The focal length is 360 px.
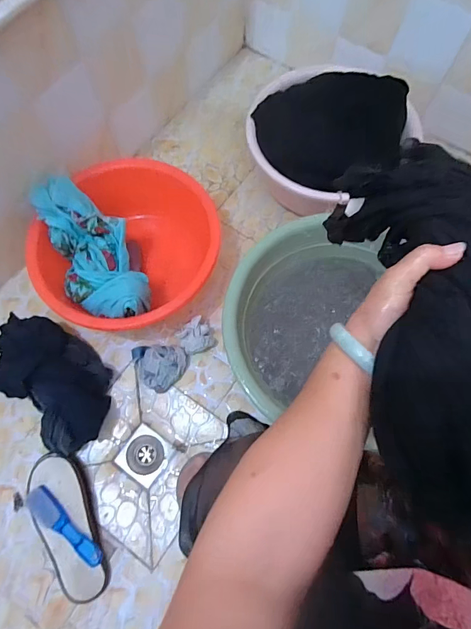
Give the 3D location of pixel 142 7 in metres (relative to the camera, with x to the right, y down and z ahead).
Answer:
(-0.190, -0.626, 0.744)

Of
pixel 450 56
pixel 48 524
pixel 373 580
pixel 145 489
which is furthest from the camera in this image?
pixel 450 56

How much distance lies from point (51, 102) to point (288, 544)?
0.860 meters

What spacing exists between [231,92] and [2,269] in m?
0.767

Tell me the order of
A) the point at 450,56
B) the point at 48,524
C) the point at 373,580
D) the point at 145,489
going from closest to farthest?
the point at 373,580
the point at 48,524
the point at 145,489
the point at 450,56

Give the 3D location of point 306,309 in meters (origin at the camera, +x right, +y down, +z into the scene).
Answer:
(0.146, -0.009, 0.735)

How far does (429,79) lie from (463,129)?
143mm

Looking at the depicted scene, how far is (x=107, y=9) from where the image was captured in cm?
69.1

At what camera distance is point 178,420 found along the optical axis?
74.7 cm

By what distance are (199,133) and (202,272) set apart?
0.495 metres

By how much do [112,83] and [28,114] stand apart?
0.687ft

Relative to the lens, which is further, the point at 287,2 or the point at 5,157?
the point at 287,2

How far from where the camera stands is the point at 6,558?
0.621 m

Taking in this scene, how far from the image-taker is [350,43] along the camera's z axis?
2.943ft

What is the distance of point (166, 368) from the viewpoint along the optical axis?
0.736 metres

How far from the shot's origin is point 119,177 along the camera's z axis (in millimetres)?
784

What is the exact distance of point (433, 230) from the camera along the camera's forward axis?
1.015ft

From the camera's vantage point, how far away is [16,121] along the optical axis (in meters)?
0.686

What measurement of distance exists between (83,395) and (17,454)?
173mm

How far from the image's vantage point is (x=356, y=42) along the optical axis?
891 millimetres

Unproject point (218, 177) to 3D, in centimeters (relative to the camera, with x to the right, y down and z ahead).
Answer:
(-4.5, -35.5, 94.0)

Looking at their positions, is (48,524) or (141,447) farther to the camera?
(141,447)

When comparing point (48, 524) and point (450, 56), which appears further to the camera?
point (450, 56)
